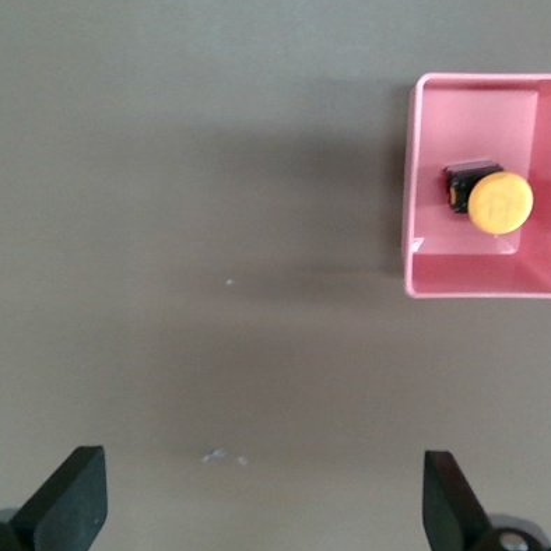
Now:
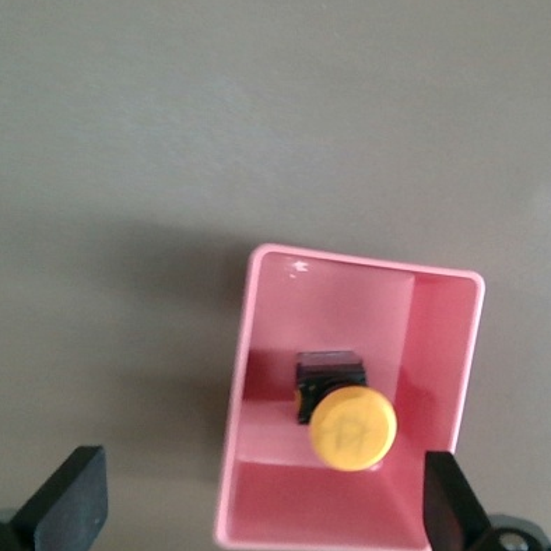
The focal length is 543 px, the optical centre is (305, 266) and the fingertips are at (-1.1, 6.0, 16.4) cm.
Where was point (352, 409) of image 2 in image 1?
[499, 187]
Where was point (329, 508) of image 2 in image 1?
[482, 274]
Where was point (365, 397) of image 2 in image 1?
[508, 178]
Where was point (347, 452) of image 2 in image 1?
[497, 220]
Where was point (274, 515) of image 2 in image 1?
[445, 279]
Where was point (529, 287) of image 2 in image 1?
out of view
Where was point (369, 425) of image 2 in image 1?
[512, 199]
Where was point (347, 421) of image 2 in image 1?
[496, 196]
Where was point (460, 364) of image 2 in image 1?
out of view
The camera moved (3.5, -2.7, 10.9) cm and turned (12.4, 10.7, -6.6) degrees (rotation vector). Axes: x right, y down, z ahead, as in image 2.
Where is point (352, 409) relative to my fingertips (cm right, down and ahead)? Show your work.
Same point in image 1: (499, 187)
Lens distortion: small
With the camera's turn undone = (499, 187) rotated by (-12.4, -10.7, 6.6) degrees = (391, 322)
Shift in y = 322 - 409 = -87 px
Pixels from centre = 322 - 266 = 56 px
Depth = (focal length * move down - pixels from centre * move ahead) / shift = (543 * (-2.7) - 56 * 10.9) / (-87) = (-1466.1 - 610.4) / (-87) = -2076.5 / (-87) = 23.9 cm
Right of the camera = (x - centre x) * depth / focal length = (352 - 305) * 23.9 / 543 = 2.1 cm
Down from the camera = (y - centre y) * depth / focal length = (409 - 266) * 23.9 / 543 = 6.3 cm
Offset = (right, down, depth) - fingertips = (2.1, 6.3, 23.9) - (-1.1, 6.0, 16.4) = (3.2, 0.3, 7.5) cm
Between the fingers? no
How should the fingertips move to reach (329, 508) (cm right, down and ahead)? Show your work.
Same point in image 1: (482, 274)
Lens distortion: small
With the camera's turn undone = (482, 274) rotated by (-12.4, -10.7, 6.6) degrees = (370, 406)
Shift in y = 406 - 508 = -102 px
Pixels from centre = 406 - 266 = 140 px
Depth = (focal length * move down - pixels from centre * move ahead) / shift = (543 * (-2.7) - 140 * 10.9) / (-102) = (-1466.1 - 1526) / (-102) = -2992.1 / (-102) = 29.3 cm
Right of the camera = (x - centre x) * depth / focal length = (329 - 305) * 29.3 / 543 = 1.3 cm
Down from the camera = (y - centre y) * depth / focal length = (508 - 266) * 29.3 / 543 = 13.1 cm
Offset = (right, down, depth) - fingertips = (1.3, 13.1, 29.3) - (-1.1, 6.0, 16.4) = (2.4, 7.1, 12.9) cm
Between the fingers? no
